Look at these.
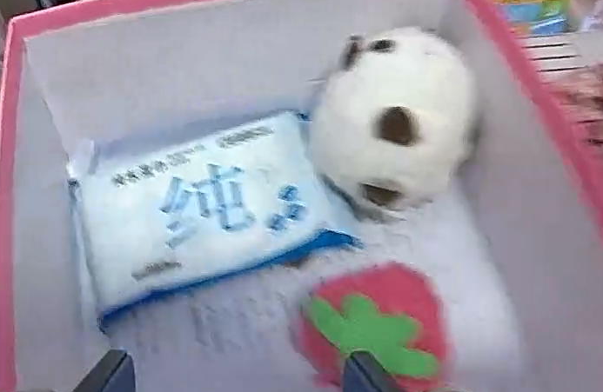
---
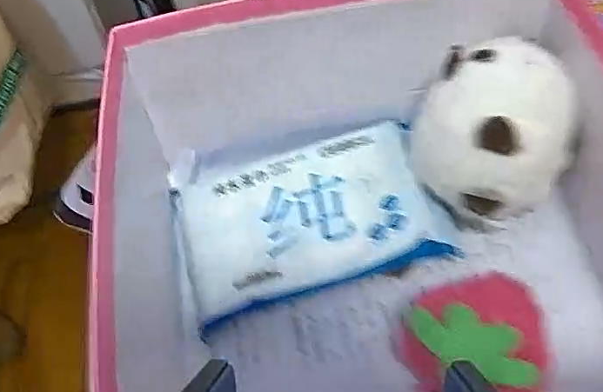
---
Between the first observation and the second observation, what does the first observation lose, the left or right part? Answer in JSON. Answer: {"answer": "left"}
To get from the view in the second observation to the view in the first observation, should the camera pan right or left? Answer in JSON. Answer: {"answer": "right"}
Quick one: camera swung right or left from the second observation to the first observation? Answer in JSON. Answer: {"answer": "right"}
